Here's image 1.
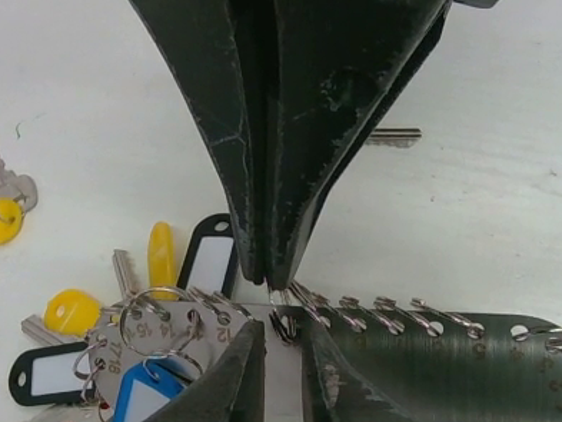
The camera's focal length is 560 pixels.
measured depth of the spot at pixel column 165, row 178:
24 centimeters
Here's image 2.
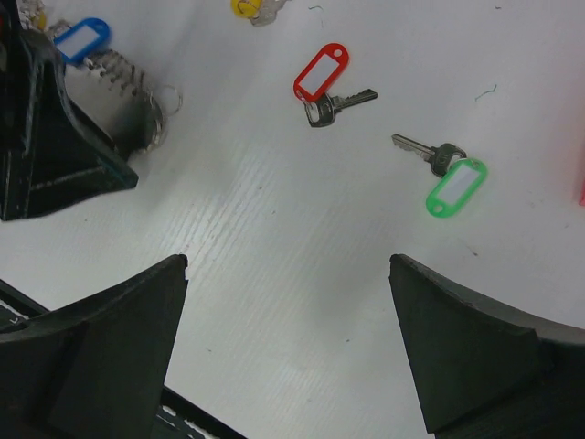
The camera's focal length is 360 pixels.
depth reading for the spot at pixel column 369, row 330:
26 centimeters
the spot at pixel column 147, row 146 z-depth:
27 centimeters
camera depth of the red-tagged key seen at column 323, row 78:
26 centimeters
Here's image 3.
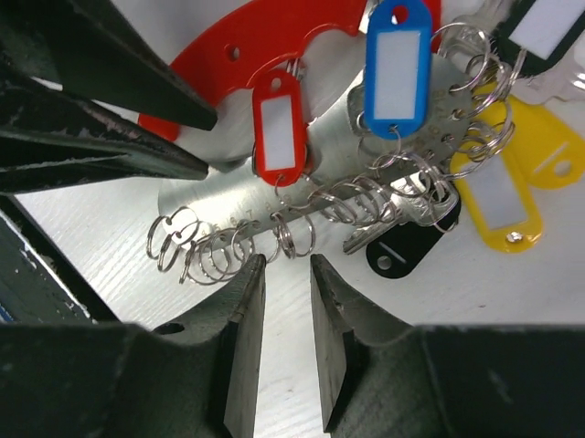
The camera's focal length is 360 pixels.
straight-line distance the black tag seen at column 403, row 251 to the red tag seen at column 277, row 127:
7 centimeters
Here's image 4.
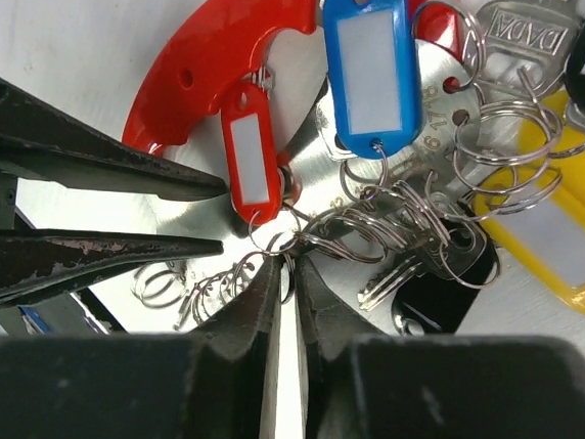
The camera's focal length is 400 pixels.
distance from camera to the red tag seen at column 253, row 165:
13 centimeters
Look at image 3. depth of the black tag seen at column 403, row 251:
15 centimeters
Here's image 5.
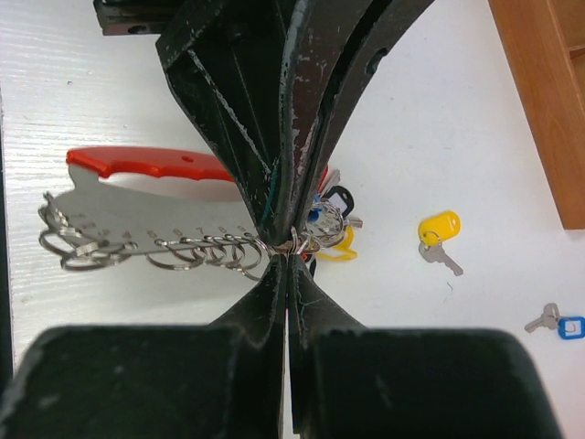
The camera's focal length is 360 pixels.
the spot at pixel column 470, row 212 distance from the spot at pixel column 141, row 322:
28 centimeters
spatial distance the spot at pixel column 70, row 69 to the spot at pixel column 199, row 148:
8 centimeters
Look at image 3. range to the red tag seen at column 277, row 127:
15 centimeters
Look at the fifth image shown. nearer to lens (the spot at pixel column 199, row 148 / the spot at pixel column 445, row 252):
the spot at pixel column 199, row 148
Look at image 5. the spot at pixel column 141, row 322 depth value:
21 centimeters
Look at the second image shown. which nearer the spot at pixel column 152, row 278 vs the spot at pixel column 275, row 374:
the spot at pixel column 152, row 278
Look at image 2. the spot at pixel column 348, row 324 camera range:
26 centimeters
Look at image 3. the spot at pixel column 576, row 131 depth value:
13 centimeters
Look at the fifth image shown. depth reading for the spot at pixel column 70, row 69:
20 centimeters
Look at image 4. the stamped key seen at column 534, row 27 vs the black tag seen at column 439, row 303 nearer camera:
the stamped key
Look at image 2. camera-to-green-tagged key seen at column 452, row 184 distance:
24 centimeters
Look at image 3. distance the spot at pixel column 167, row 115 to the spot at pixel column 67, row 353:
13 centimeters
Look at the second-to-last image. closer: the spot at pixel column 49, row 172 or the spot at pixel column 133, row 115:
the spot at pixel column 49, row 172
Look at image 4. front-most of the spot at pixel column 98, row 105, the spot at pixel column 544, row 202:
the spot at pixel column 544, row 202
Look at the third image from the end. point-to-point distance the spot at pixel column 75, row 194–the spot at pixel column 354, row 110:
16 centimeters
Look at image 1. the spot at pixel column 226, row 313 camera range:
16 centimeters
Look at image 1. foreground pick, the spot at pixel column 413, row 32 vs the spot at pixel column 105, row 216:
the spot at pixel column 413, row 32
